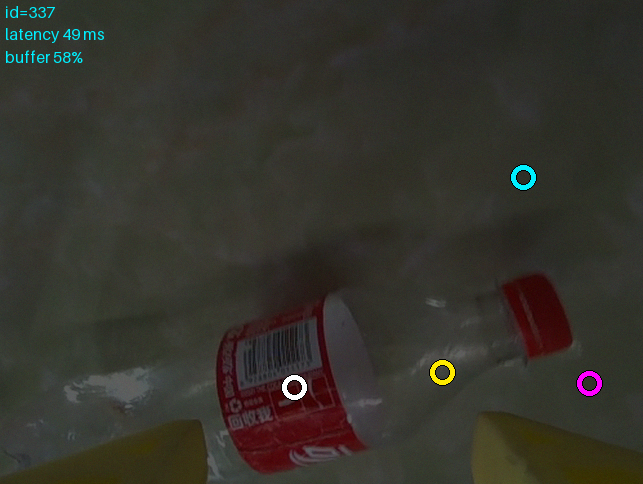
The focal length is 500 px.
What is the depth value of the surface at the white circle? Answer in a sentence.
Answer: In this image, the depth of the surface at the white circle is roughly 0.178 metres.
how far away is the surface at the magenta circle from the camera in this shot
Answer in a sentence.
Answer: Measured from the camera, the surface at the magenta circle is 0.217 metres away.
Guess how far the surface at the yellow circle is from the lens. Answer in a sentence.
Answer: The surface at the yellow circle appears at a camera distance of 0.228 metres.
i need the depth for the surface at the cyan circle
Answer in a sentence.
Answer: The range from the camera to the surface at the cyan circle is 0.204 metres.
